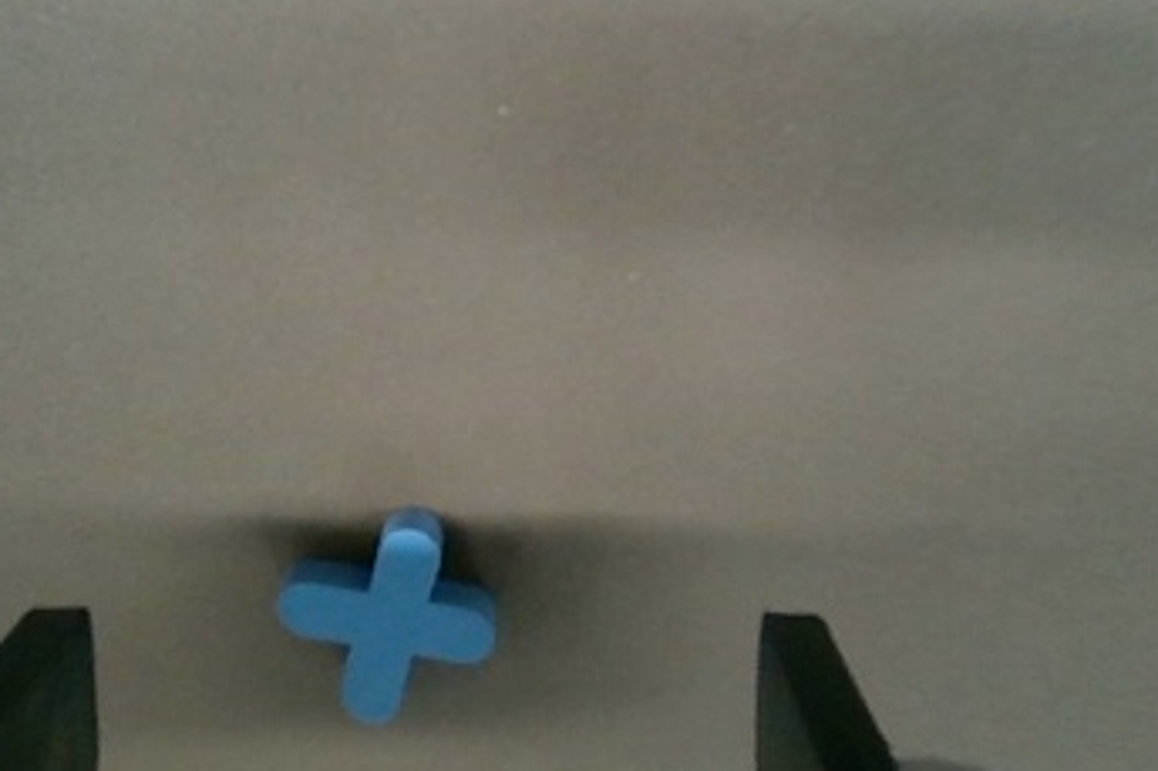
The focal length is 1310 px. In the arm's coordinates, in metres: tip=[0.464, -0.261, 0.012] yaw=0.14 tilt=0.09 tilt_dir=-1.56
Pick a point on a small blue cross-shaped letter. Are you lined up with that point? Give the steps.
Small blue cross-shaped letter: at (395, 614)
Where the gripper would land: (430, 651)
Gap right in the image ≈ -0.004 m
Gap up in the image ≈ 0.006 m
Image right, in the arm's axes = (cos(yaw), sin(yaw)) = (cos(0.14), sin(0.14)) = (0.990, 0.140)
Image up, in the arm's axes = (-sin(yaw), cos(yaw)) = (-0.140, 0.990)
Move = gap right × image right + gap up × image up = -0.004 × (0.990, 0.140) + 0.006 × (-0.140, 0.990) = (-0.005, 0.005) m
Target = tip + move = (0.464, -0.261) + (-0.005, 0.005) = (0.459, -0.256) m
Distance to move = √((-0.005)² + 0.005²) = 0.007 m
Lined up (within 0.02 m)? 0.007 < 0.02, so yes
